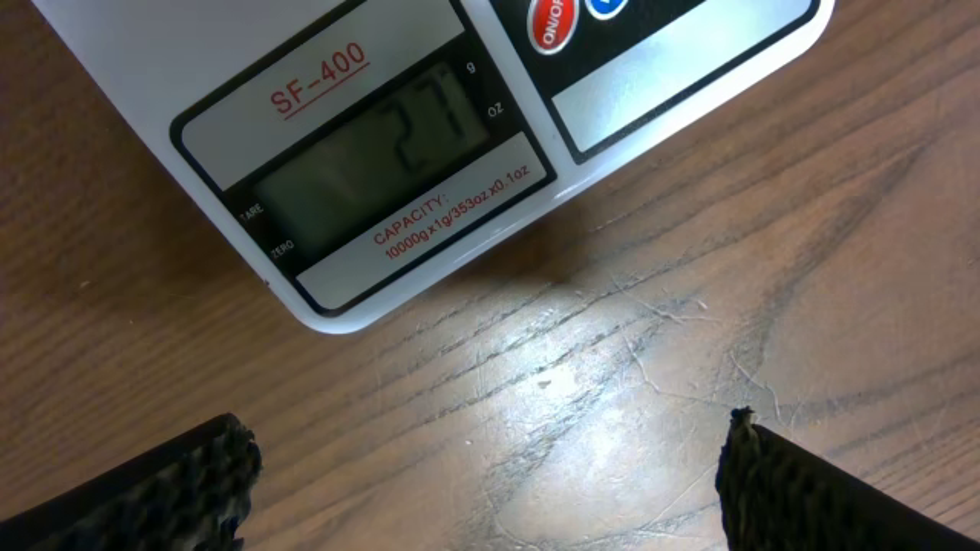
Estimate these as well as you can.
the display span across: 2.2 cm
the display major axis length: 5.2 cm
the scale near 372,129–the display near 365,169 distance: 0.9 cm
